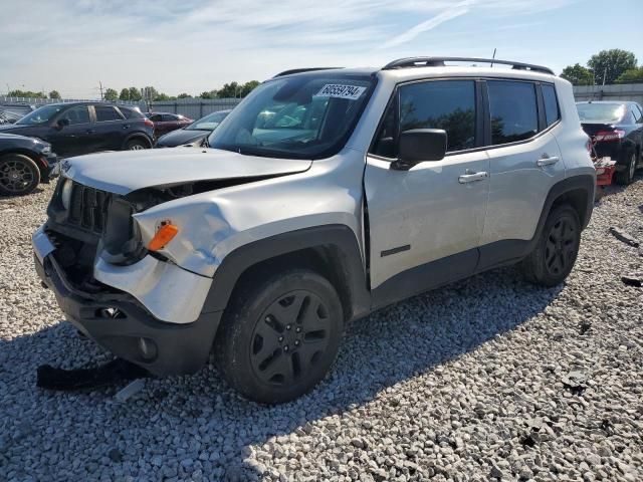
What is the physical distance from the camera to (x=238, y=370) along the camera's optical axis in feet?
8.86

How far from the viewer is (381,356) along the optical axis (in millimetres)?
3561

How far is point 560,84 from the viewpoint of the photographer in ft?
15.1

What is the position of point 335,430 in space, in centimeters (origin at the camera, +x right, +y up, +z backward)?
(7, -103, -278)

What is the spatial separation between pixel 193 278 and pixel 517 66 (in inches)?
137

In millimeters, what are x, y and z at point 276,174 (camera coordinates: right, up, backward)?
(-242, 362, -2768)

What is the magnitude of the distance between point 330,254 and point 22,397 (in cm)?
201

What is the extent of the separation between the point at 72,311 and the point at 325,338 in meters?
1.36

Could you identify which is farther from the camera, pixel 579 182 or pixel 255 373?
pixel 579 182

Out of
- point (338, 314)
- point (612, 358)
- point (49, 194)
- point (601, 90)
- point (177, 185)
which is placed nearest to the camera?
point (177, 185)

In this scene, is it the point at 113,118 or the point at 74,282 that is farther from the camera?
the point at 113,118

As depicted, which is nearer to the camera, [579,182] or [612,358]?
[612,358]

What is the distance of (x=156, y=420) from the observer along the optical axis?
9.27 ft

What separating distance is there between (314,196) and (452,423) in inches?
58.4

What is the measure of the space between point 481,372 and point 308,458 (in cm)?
142

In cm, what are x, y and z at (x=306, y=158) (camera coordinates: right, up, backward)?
(-9, 49, -304)

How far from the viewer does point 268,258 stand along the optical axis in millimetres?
2645

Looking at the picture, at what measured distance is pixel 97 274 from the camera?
2.57 m

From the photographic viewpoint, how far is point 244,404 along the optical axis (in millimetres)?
2971

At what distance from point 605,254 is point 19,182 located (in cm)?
925

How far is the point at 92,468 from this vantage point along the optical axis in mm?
2461

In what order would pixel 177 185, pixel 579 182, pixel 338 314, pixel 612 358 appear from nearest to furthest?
pixel 177 185 < pixel 338 314 < pixel 612 358 < pixel 579 182

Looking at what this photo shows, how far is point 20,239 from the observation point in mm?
6383
